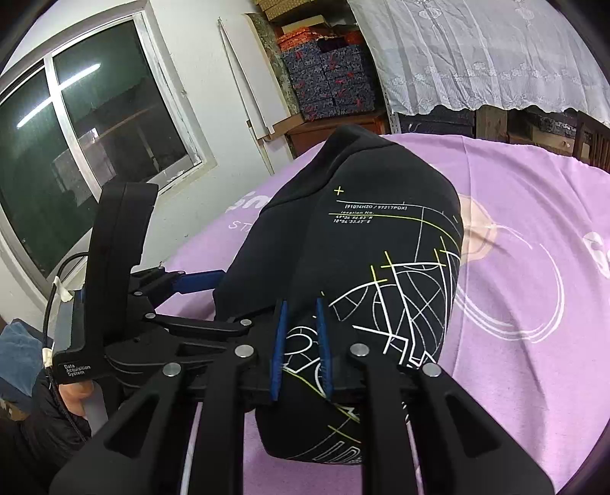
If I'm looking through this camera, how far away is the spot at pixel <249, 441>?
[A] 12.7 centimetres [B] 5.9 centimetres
[A]
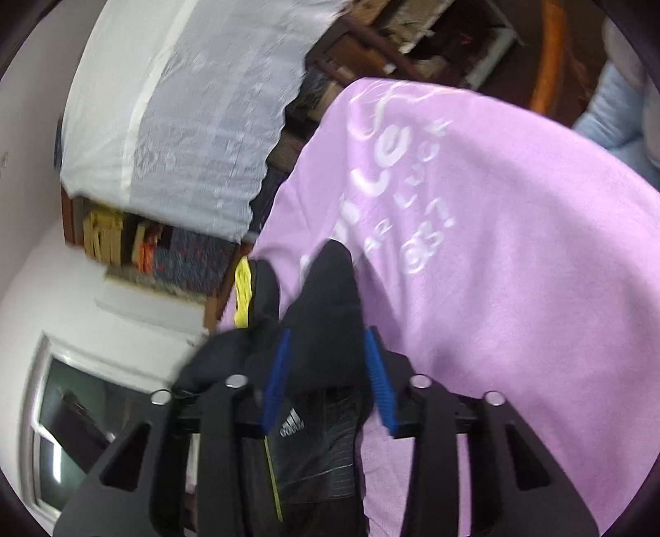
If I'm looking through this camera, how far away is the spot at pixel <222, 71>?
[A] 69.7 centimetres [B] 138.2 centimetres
[A]
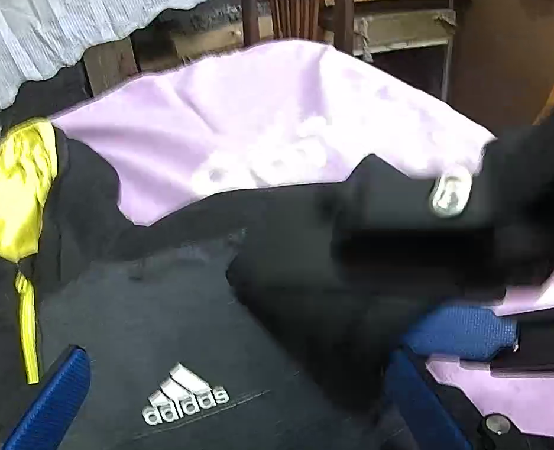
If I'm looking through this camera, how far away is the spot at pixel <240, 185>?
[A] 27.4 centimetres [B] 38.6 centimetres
[A]
